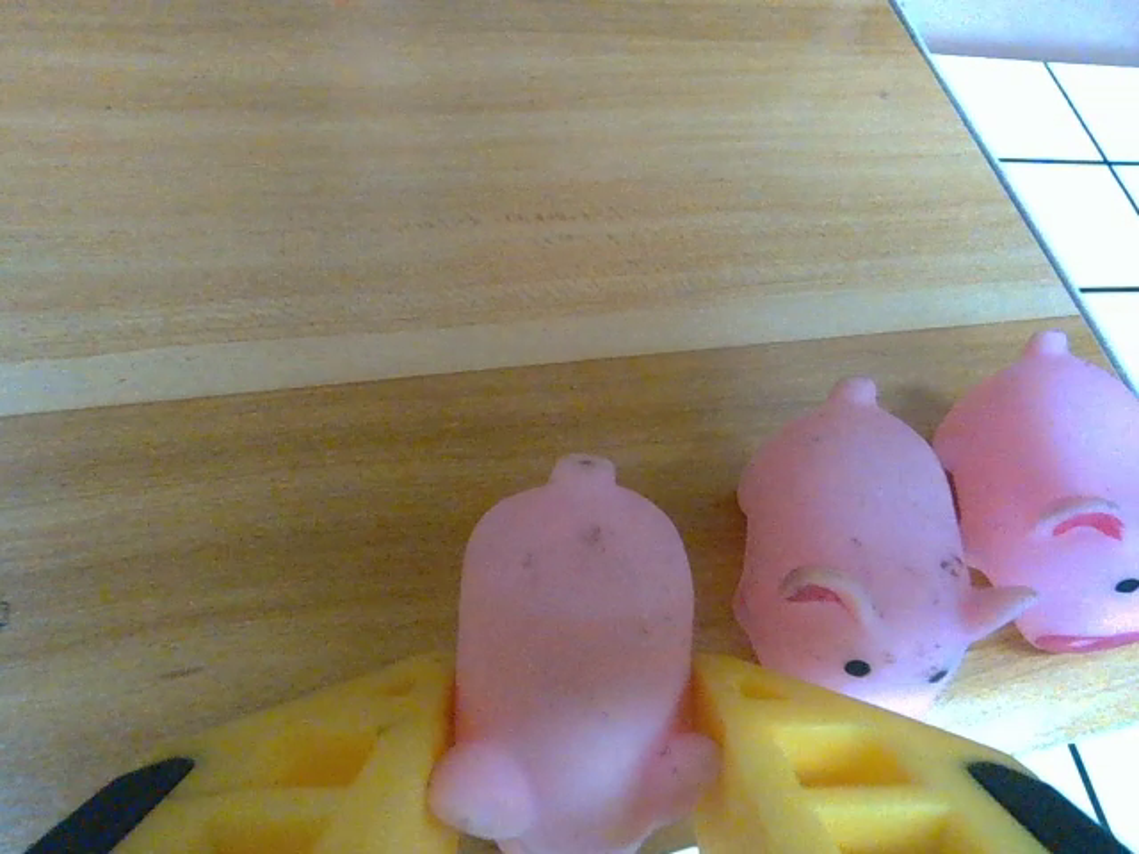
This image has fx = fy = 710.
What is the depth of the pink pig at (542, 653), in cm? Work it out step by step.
Physical size ~ 2.8 cm
Edges: (458, 642), (689, 674)
Apparent size = sqrt((689 - 458)**2 + (674 - 642)**2) = 233 px
Distance = focal length * physical size / apparent size = 710 * 2.8 / 233 = 8.5 cm
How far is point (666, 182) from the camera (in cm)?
15.1
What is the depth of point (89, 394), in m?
0.11
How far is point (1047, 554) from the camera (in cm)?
10.4
